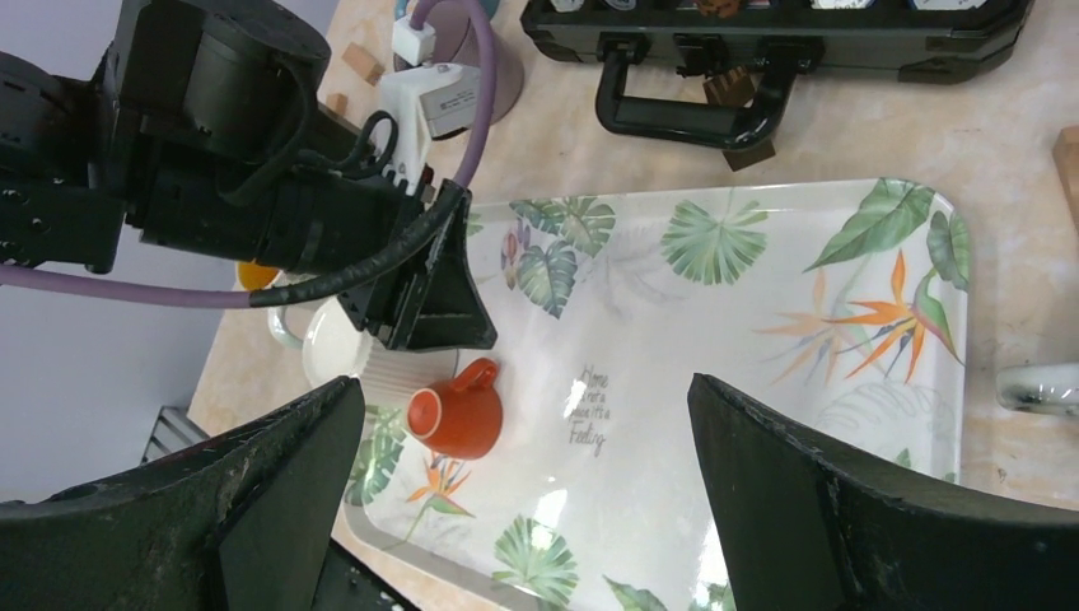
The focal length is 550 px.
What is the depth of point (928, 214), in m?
0.310
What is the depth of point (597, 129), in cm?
46.1
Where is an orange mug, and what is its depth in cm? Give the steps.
Position in the image: (454, 407)
Edges: (418, 439), (499, 398)
Size in the image = √((499 − 418)² + (439 − 398)²) = 91 px
Physical size ≈ 6.9 cm
Depth = focal length × physical size ÷ size in the image = 550 × 6.9 ÷ 91 = 41.7 cm
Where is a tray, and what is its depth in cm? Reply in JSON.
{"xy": [784, 289], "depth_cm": 34.5}
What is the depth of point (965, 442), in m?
0.284
